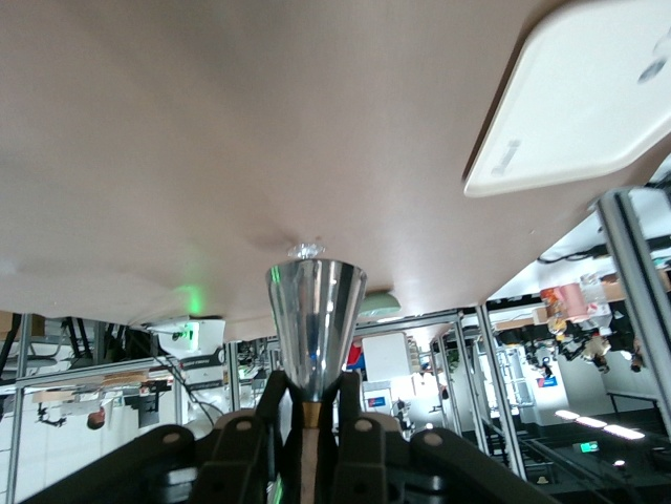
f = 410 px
Report the depth value at the shiny metal cup at (x=315, y=320). Give it in centimetres.

14.1 centimetres.

Looking at this photo, would you say pixel (x=203, y=151) is nearer to the camera than pixel (x=316, y=464)? Yes or no?

No.

the depth at pixel (x=398, y=193)? Give it in centimetres.

55.6 centimetres.

farther from camera: pixel (x=208, y=382) or pixel (x=365, y=76)?

Pixel (x=208, y=382).

Is pixel (x=264, y=185) less than 70 centimetres away from where the picture was taken? Yes or no?

Yes.

Depth reading at pixel (x=542, y=276)? Give it in centimetres.

140.8 centimetres.

